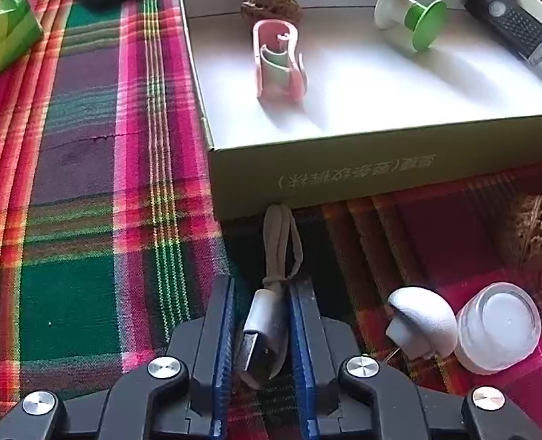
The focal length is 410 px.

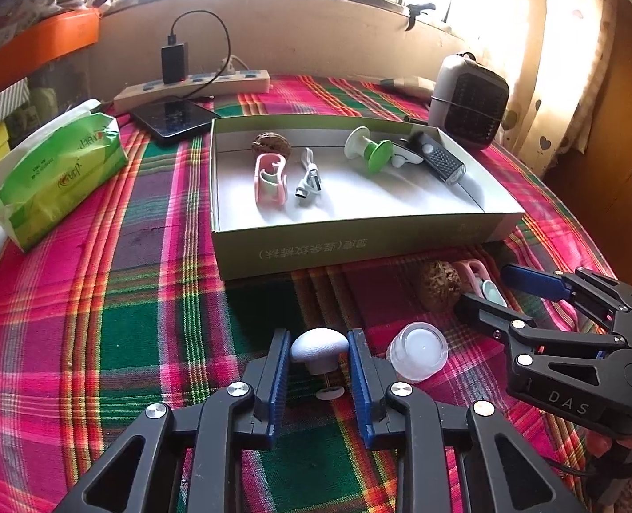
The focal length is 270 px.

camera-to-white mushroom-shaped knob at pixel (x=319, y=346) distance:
106 millimetres
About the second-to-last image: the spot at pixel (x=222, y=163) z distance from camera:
117 millimetres
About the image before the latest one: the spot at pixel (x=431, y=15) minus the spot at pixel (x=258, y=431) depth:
84 millimetres
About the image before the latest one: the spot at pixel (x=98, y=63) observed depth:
195 millimetres
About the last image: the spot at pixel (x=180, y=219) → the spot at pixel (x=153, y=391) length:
114 millimetres
